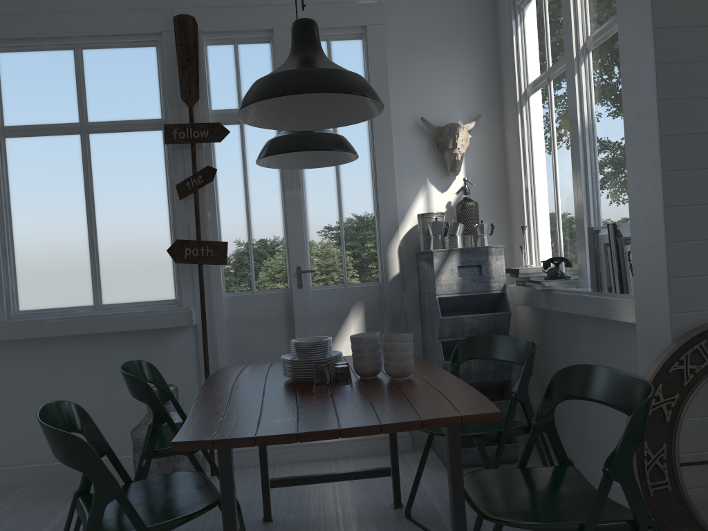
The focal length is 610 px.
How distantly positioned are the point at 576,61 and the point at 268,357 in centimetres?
299

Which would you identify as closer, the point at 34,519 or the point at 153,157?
the point at 34,519

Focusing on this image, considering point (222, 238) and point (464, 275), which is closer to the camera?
point (464, 275)

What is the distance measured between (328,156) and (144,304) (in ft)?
6.07

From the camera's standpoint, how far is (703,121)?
256cm

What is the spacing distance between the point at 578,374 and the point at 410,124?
2838 mm

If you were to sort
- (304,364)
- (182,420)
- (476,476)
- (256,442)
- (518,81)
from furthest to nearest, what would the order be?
(518,81) → (182,420) → (304,364) → (476,476) → (256,442)

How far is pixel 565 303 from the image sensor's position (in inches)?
141

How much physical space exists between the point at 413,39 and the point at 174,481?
146 inches

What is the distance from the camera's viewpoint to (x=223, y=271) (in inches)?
188

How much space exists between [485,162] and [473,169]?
12 centimetres

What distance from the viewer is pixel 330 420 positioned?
2.13m

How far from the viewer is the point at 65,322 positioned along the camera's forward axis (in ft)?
14.6

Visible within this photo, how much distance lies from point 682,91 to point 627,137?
300 mm

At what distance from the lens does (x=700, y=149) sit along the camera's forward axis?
2.56 m

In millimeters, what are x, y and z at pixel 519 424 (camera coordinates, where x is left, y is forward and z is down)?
(-865, 3203, 771)

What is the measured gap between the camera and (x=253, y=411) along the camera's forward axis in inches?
93.3

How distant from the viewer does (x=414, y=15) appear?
4814 millimetres

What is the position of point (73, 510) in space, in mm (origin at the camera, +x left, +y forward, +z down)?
(1187, 2595, 991)

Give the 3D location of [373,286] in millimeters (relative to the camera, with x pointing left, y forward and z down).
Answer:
(-151, 4856, 79)

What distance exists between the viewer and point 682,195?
2.55 metres

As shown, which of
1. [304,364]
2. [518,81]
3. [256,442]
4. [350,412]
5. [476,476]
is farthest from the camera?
[518,81]

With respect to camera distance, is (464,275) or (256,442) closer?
(256,442)
